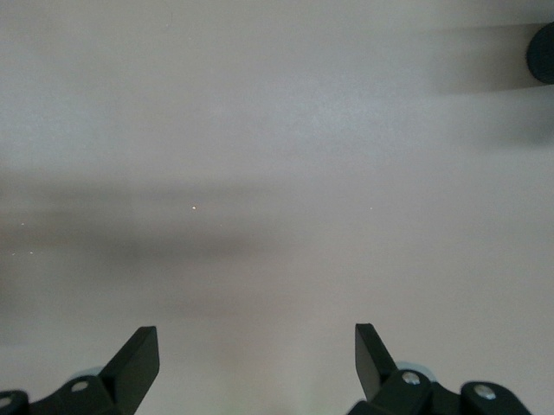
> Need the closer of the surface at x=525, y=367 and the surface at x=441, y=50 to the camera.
The surface at x=441, y=50 is in front.
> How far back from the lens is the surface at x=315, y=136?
56.5 cm from the camera.
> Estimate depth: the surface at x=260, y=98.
Depth: 55.4 cm.
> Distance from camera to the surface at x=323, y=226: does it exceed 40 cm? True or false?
true
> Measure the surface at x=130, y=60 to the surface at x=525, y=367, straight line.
Just about 91.6 cm.
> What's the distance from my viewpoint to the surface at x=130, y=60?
Approximately 54.4 cm.
